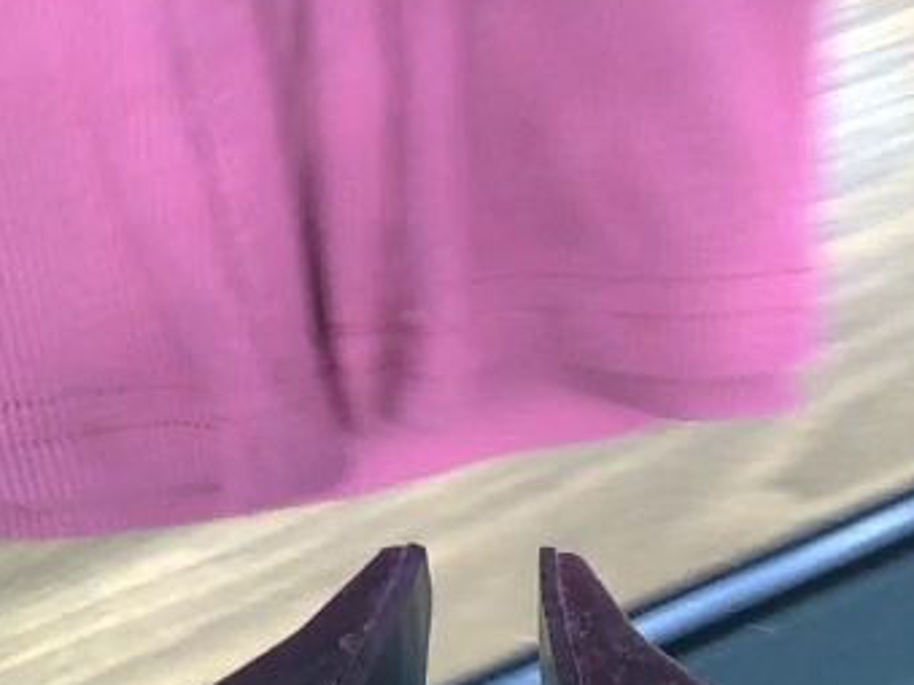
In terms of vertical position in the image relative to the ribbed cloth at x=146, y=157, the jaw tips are further down.
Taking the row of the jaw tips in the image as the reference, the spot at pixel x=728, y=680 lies below it.
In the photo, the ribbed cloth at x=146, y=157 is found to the left of the gripper.
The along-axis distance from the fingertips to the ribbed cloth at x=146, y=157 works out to 6.2 cm.
